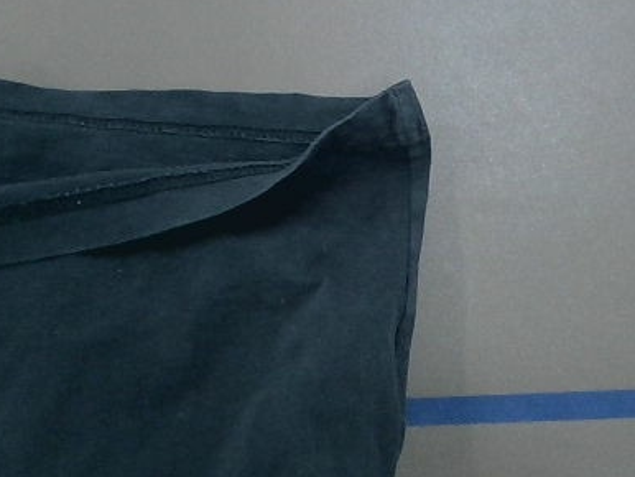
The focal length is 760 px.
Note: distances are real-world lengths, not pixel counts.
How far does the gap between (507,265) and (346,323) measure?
0.215 ft

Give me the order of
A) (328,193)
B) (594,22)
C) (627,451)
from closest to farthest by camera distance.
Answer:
1. (627,451)
2. (328,193)
3. (594,22)

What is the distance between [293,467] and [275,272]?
71 mm

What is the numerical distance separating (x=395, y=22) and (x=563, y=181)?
0.327ft

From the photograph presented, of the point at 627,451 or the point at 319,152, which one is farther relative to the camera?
the point at 319,152

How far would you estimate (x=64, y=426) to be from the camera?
0.273m

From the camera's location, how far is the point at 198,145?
1.011 feet

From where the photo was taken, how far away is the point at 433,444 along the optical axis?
0.263 metres

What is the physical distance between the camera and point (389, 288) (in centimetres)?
27.8

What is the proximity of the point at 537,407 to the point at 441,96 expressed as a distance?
130 millimetres

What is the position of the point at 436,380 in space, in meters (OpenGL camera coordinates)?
(0.043, -0.051, -0.271)

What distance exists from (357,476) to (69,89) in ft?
0.643

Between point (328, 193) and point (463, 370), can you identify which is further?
point (328, 193)

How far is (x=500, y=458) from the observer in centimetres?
26.0

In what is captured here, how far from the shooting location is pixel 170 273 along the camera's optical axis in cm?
29.0

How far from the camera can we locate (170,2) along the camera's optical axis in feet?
1.104

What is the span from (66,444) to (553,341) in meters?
0.176

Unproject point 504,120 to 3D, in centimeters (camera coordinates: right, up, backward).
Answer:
(7.6, 4.8, -30.5)

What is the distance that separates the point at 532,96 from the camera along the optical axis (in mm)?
308

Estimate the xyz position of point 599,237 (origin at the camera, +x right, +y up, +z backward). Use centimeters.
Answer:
(10.8, 0.0, -28.5)

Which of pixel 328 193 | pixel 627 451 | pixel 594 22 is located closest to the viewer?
pixel 627 451

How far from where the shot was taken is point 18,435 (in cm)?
27.3

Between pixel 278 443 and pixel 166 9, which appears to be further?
pixel 166 9
